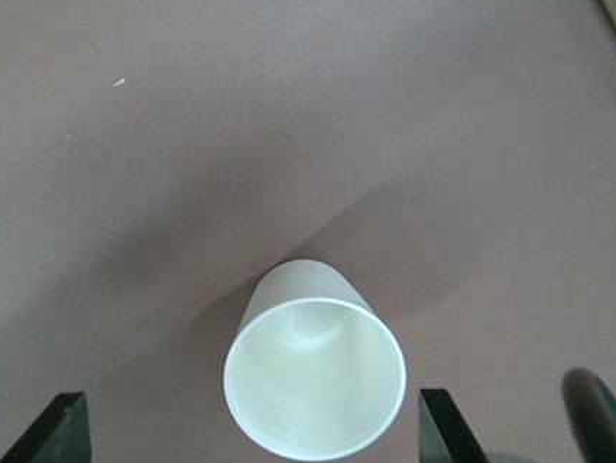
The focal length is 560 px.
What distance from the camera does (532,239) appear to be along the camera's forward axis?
0.315 metres

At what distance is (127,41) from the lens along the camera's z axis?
271 mm

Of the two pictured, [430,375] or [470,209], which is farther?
[430,375]

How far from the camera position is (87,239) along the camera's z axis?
0.973 feet

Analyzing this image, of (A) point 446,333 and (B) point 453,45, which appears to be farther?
(A) point 446,333

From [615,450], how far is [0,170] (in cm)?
28.9

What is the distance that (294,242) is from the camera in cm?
30.6

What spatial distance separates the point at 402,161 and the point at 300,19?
0.091 metres

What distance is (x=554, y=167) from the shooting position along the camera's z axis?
0.305 m

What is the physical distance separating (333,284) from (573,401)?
0.149 metres

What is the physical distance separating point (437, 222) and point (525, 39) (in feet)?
0.345

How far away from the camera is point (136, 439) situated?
33.1 cm

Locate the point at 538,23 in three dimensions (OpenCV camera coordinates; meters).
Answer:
(0.118, -0.107, 0.283)

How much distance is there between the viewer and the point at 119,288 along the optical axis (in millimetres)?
305

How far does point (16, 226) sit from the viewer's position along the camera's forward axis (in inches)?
11.49

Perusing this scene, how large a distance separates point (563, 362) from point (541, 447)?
0.187 feet

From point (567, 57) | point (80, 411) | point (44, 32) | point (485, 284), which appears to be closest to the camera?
point (80, 411)

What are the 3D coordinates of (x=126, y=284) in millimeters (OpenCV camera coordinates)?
(-99, 29, 305)

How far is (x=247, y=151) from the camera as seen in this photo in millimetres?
290

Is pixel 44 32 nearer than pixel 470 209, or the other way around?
pixel 44 32

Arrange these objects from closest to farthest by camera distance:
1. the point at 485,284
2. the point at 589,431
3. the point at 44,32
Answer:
the point at 589,431 → the point at 44,32 → the point at 485,284

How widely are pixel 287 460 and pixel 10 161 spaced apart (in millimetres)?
231

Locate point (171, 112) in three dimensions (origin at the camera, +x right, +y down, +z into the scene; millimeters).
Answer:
(-70, -61, 282)
